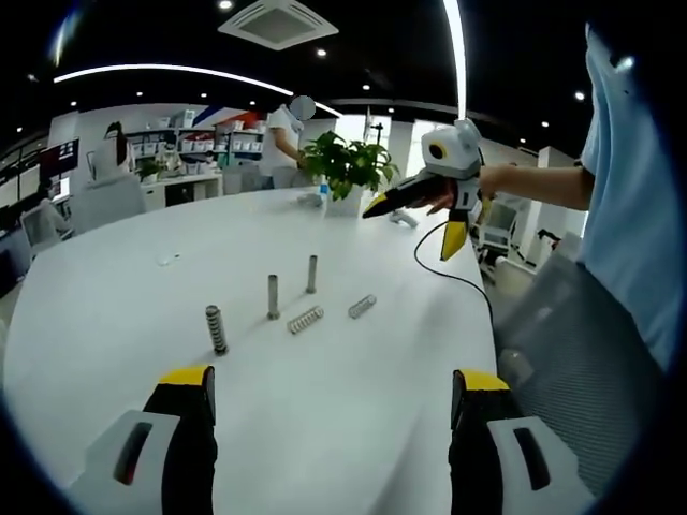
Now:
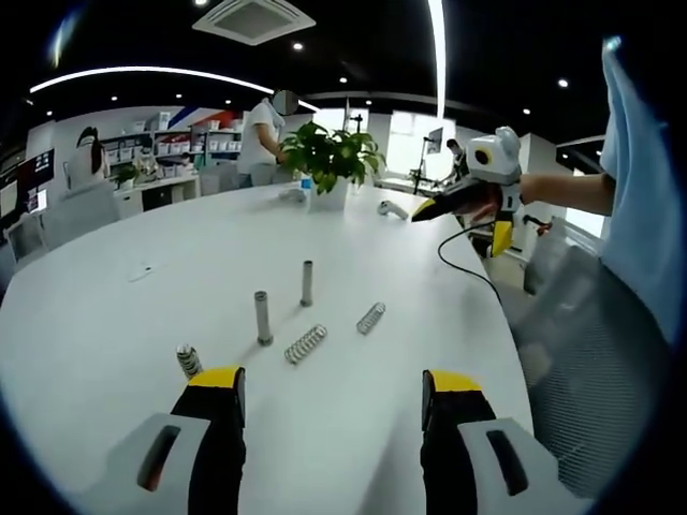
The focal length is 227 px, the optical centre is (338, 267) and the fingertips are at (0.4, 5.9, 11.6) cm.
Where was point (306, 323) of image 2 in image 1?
[308, 305]
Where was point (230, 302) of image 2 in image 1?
[247, 285]
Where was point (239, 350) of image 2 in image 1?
[251, 321]
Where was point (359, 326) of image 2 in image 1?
[350, 311]
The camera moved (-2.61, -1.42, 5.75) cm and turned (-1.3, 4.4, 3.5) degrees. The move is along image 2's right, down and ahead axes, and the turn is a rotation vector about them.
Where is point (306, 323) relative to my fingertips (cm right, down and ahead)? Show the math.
Same point in image 1: (308, 305)
Lens distortion: small
Without the rotation = (308, 305) rotated by (1.3, -4.4, -3.5) degrees = (292, 302)
Disparity in y = 302 - 323 = -21 px
Pixels from centre = 302 - 267 = 35 px
Depth = (focal length * move down - pixels from centre * move ahead) / disparity = (227 * (-1.42) - 35 * 5.75) / (-21) = (-322.34 - 201.25) / (-21) = -523.59 / (-21) = 24.9 cm
Right of the camera ~ -3.6 cm
Down from the camera ~ 6.3 cm
Offset = (right, down, depth) - fingertips = (-3.6, 6.3, 24.9) - (0.4, 5.9, 11.6) = (-4.0, 0.4, 13.3) cm
Would closing now pinch that exact spot? no
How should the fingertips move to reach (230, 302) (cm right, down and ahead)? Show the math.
Same point in image 1: (247, 285)
Lens distortion: too large to triangulate
Depth by eye ~ 26.9 cm
Right of the camera ~ -14.0 cm
Down from the camera ~ 4.5 cm
Offset = (right, down, depth) - fingertips = (-14.0, 4.5, 26.9) - (0.4, 5.9, 11.6) = (-14.4, -1.4, 15.3) cm
Would closing now pinch that exact spot? no
